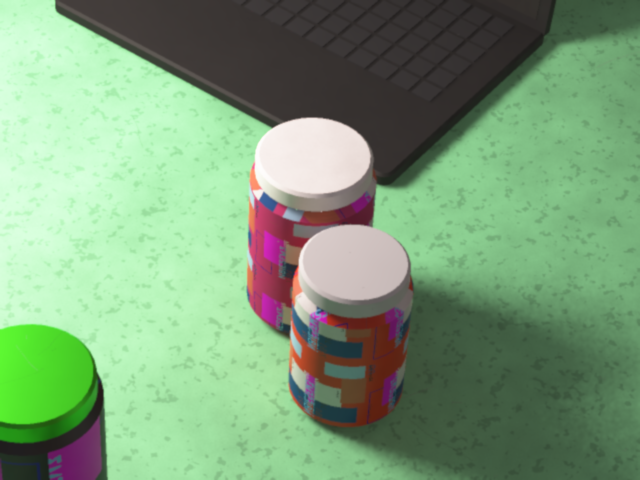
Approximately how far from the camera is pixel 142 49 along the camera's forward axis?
59.82 inches

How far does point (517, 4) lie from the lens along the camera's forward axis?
155.2 cm

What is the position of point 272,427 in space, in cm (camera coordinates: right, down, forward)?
(-2.9, 11.5, 128.6)

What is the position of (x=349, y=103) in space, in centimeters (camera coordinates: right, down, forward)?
(2.1, -9.7, 148.5)

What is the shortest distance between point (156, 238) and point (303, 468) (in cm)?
21.7

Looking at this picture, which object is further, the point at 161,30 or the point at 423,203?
the point at 161,30

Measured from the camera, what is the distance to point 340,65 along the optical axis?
59.61 inches

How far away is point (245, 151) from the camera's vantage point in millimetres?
1462

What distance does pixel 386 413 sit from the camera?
50.66 inches

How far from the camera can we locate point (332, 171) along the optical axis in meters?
1.266

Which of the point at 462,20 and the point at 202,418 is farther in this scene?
the point at 462,20

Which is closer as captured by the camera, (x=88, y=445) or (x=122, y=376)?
(x=88, y=445)

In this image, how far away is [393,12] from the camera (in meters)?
1.558

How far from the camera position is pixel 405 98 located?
1.491 m

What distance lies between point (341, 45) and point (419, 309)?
256 millimetres

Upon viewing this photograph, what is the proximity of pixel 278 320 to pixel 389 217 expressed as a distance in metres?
0.136

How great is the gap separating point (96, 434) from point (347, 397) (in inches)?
7.25
